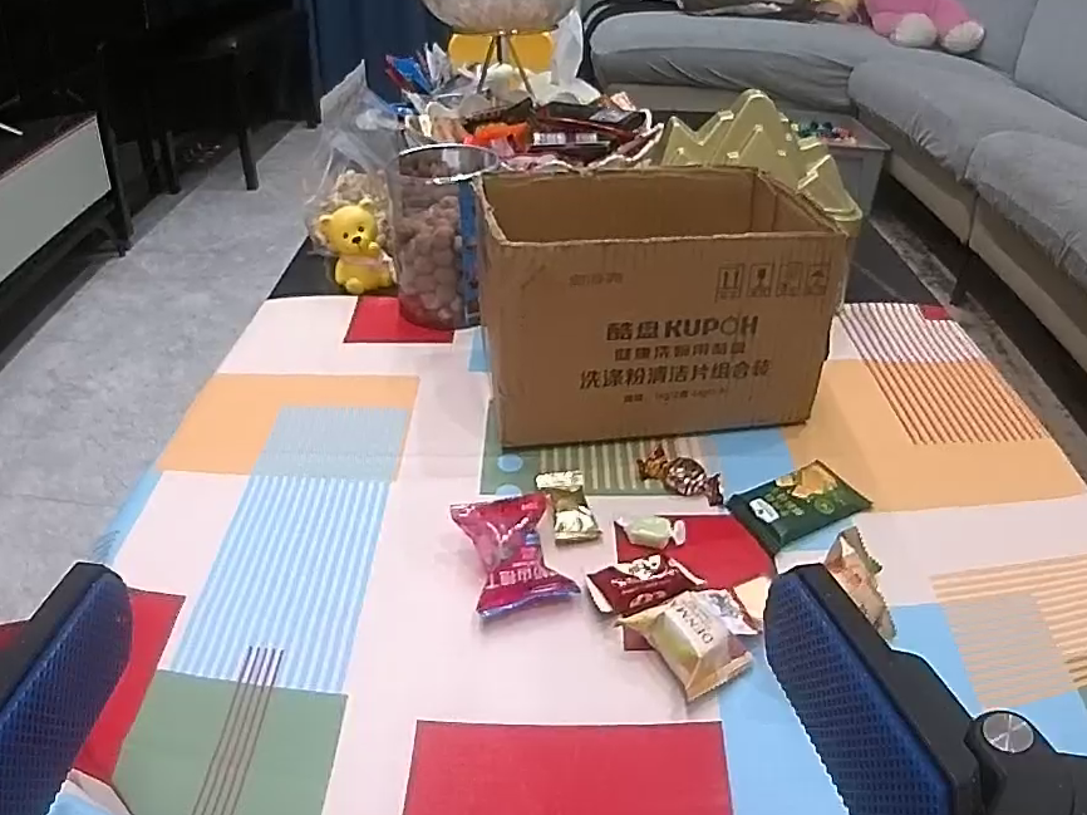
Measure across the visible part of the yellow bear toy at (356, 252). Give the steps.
Physical size ≈ 8.7 cm
Edges: (341, 206), (370, 292)
Apparent size = √((370 − 341)² + (292 − 206)²) = 91 px
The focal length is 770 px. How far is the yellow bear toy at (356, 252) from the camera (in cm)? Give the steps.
Depth = focal length × physical size / apparent size = 770 × 8.7 / 91 = 73.6 cm
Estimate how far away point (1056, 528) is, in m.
0.404
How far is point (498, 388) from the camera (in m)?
0.500
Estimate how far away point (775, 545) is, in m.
0.425
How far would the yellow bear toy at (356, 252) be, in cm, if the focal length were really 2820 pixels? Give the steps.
Depth = focal length × physical size / apparent size = 2820 × 8.7 / 91 = 269.6 cm
